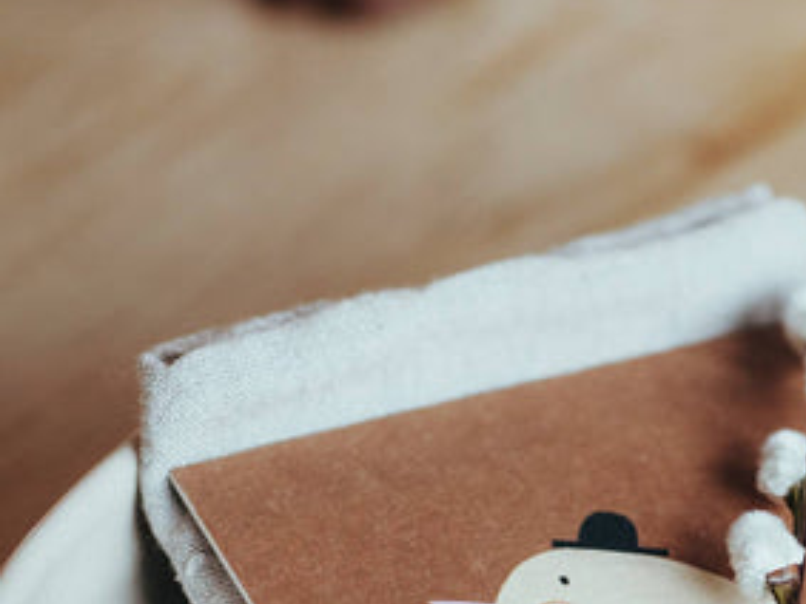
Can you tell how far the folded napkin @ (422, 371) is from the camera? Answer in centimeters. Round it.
It's roughly 49cm from the lens.
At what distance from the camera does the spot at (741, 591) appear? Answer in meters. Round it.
About 0.47m.
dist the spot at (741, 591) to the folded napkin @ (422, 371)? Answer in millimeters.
About 57mm.
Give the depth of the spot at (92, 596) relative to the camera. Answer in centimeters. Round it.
About 48cm.
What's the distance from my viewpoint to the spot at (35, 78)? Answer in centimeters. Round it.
68cm.
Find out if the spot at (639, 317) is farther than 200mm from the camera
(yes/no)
yes
